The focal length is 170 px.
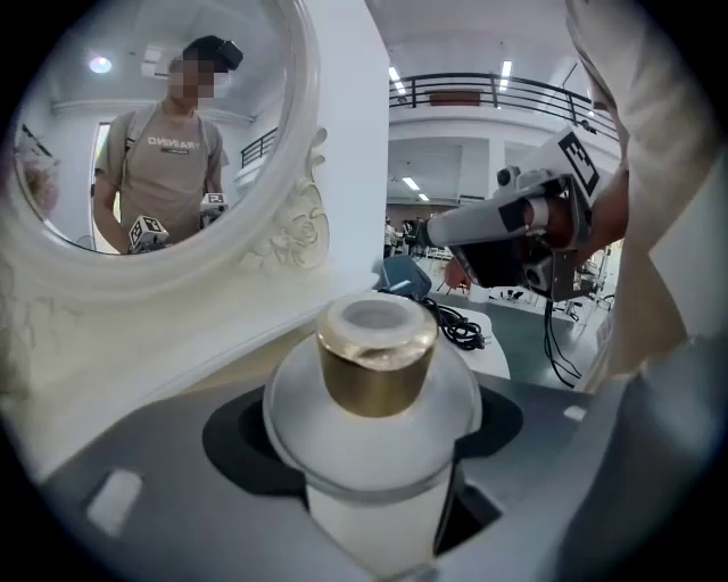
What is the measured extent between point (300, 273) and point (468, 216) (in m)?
0.313

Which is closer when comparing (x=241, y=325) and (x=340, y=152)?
(x=241, y=325)

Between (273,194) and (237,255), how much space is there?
0.114 m

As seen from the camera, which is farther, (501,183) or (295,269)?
(295,269)

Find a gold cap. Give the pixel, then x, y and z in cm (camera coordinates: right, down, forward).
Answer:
[375,356], at (0.4, 2.8, 6.7)

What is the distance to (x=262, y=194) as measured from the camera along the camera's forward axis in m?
0.227

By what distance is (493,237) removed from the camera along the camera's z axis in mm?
105

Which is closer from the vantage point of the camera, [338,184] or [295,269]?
[295,269]

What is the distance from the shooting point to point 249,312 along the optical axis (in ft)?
0.705

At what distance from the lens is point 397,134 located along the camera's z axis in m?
2.099

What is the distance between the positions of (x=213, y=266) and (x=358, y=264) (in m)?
0.499

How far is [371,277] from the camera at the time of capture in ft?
1.260

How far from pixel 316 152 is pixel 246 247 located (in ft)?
0.782

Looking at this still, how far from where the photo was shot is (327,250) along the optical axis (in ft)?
1.296

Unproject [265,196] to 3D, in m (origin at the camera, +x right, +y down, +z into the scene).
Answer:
(-0.160, -0.146, 0.231)

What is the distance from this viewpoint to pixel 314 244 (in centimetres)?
35.5

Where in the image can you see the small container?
(375, 392)

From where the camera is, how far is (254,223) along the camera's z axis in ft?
0.741

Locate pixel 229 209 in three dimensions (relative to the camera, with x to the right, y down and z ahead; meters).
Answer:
(-0.202, -0.115, 0.200)
